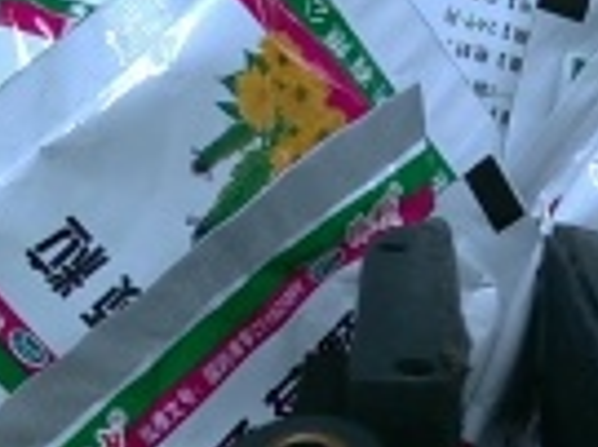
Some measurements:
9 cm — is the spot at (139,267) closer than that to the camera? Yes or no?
No.

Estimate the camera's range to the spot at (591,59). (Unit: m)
About 0.13 m from the camera.

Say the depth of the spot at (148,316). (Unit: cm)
The depth is 10 cm.

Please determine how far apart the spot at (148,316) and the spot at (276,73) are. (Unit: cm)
It comes to 4 cm.

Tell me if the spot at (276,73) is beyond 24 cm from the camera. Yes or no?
No.

